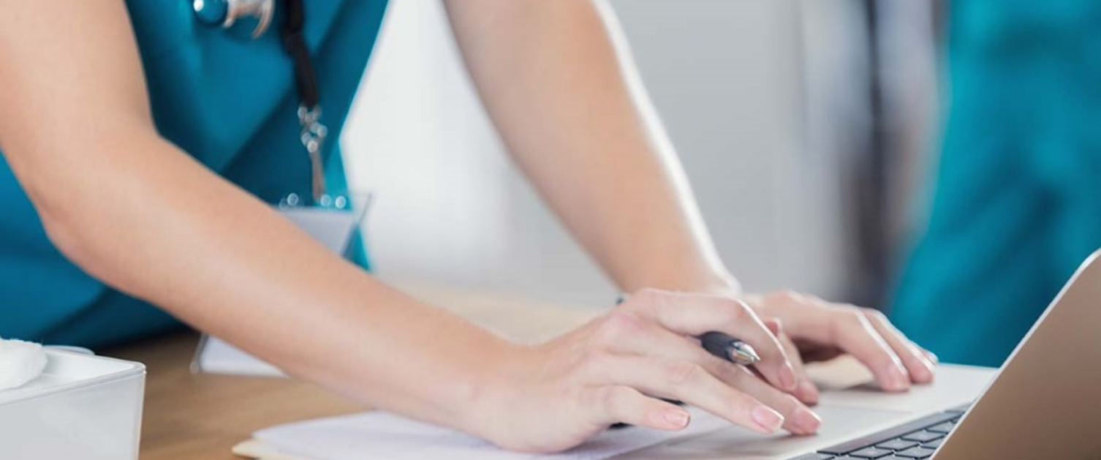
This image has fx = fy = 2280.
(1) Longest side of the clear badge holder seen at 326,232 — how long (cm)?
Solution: About 10.5 cm
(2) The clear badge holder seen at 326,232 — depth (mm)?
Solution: About 1072 mm
